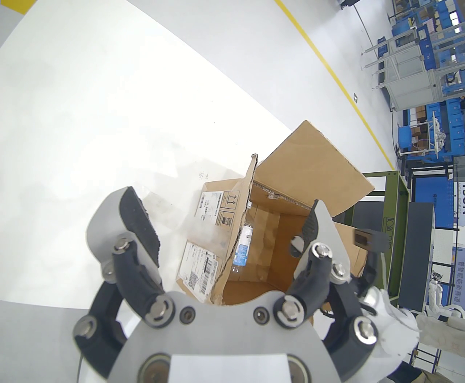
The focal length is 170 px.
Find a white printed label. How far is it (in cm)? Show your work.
Pixel: (199, 265)
Endpoints: (191, 292), (204, 249)
Span in the image = sqrt((204 - 191)^2 + (292 - 249)^2) = 45 px
Physical span: about 8.2 cm
Depth = focal length * physical span / span in the image = 170 * 8.2 / 45 = 31.0 cm
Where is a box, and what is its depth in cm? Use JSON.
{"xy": [306, 169], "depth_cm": 30.2}
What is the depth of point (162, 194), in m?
0.370
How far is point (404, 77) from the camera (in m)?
2.680
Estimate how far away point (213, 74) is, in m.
0.436
